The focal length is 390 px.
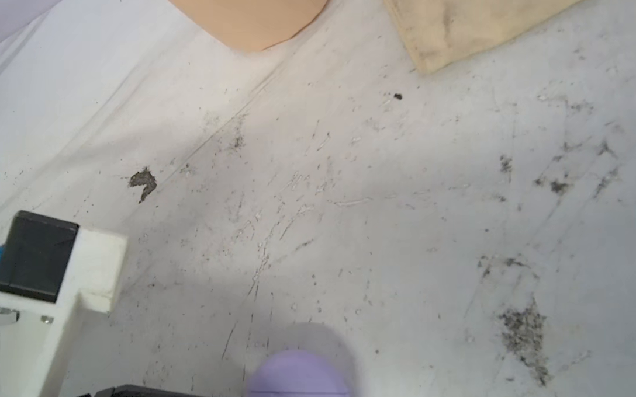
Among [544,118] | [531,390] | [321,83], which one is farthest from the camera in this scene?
[321,83]

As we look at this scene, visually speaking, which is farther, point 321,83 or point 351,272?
point 321,83

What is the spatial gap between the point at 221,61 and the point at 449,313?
227mm

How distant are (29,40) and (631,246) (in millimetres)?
613

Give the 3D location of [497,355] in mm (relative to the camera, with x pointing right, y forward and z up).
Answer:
(71, 176, -61)

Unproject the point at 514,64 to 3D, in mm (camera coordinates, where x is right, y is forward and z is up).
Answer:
(92, 214, 60)

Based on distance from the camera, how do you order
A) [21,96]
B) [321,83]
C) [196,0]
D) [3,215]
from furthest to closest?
1. [21,96]
2. [3,215]
3. [321,83]
4. [196,0]

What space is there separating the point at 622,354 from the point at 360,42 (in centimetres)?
18.8

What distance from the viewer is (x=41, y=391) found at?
12.1 cm

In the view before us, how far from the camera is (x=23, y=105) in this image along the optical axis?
1.362ft

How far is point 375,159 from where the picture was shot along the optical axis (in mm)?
225

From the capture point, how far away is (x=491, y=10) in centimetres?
22.1

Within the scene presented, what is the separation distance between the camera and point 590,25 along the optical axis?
20.7 centimetres

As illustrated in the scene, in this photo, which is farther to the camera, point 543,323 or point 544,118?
point 544,118

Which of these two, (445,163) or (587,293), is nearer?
(587,293)

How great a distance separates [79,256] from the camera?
0.463 feet

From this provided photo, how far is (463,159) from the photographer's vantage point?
0.681ft

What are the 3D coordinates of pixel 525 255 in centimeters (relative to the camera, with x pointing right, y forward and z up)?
(8.4, 18.5, -2.3)

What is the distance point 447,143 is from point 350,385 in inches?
4.76

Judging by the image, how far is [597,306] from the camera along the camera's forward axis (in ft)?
0.562

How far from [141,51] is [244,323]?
264 millimetres

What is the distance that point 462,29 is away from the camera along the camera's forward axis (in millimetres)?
222

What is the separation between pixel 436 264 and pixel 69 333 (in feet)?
0.530
